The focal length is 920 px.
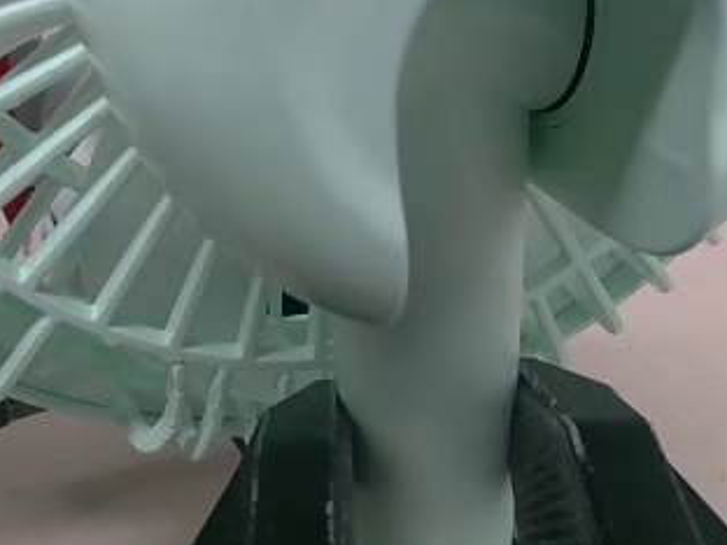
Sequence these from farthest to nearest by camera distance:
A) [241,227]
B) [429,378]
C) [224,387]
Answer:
[224,387] → [429,378] → [241,227]

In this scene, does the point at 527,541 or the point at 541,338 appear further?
the point at 541,338

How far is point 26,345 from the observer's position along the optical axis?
0.093m

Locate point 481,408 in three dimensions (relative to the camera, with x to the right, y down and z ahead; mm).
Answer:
(11, 13, 86)

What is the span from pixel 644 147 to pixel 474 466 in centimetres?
3.8

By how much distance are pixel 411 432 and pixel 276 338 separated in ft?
0.075

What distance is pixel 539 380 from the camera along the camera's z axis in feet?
0.276

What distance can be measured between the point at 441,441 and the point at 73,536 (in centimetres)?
17.3

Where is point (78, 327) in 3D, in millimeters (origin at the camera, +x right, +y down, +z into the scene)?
(-29, 6, 94)

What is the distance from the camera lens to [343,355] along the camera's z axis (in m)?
0.084

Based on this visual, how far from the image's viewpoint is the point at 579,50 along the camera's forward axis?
0.067 meters

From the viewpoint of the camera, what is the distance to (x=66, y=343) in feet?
0.321

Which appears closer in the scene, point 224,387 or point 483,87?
point 483,87

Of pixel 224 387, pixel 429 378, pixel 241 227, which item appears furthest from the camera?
pixel 224 387

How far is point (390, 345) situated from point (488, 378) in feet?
0.034

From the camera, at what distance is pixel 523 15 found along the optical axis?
6.4 cm

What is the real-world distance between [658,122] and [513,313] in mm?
26

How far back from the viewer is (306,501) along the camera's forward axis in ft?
0.226

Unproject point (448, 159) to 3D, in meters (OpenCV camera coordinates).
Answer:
(0.006, -0.008, 0.069)

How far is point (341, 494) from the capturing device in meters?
0.071

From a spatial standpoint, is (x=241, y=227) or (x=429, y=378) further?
(x=429, y=378)

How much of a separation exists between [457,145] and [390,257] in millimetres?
13

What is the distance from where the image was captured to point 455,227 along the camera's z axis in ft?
0.241
